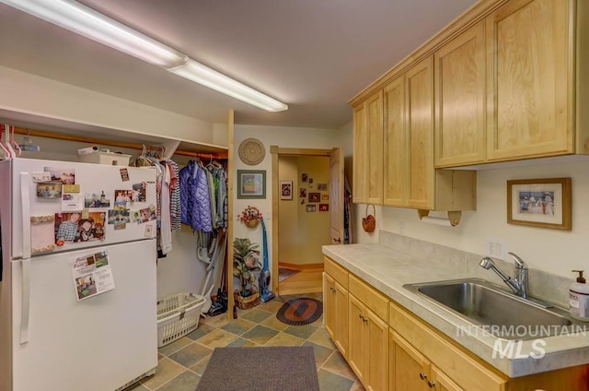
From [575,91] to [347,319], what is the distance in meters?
1.98

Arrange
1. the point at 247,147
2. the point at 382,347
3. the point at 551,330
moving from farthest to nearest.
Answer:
the point at 247,147 → the point at 382,347 → the point at 551,330

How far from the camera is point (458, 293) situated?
5.65 feet

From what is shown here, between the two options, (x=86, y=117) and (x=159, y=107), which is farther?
(x=159, y=107)

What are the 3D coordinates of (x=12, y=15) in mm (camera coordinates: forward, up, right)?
(1448, 960, -1506)

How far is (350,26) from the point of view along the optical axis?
1589mm

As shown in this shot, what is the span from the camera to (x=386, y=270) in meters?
1.97

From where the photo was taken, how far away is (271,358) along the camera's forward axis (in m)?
2.46

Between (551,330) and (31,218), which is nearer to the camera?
(551,330)

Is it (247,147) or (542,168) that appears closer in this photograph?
(542,168)

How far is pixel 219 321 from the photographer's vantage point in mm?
3182

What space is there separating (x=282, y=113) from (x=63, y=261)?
8.31 ft

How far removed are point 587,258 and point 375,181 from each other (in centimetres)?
145

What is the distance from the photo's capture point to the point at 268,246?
4004 mm

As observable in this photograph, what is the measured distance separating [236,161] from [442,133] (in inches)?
110

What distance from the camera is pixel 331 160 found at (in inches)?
157

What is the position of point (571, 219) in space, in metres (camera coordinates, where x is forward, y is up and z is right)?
(1.32, -0.12, 1.35)

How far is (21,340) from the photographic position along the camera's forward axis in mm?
1551

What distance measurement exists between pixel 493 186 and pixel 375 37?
1.21 m

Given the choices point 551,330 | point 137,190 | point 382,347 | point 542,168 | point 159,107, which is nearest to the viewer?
point 551,330

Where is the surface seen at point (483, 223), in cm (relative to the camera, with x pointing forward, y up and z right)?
(178, -18, 124)

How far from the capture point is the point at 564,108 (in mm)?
1068

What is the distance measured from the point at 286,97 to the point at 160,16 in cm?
146
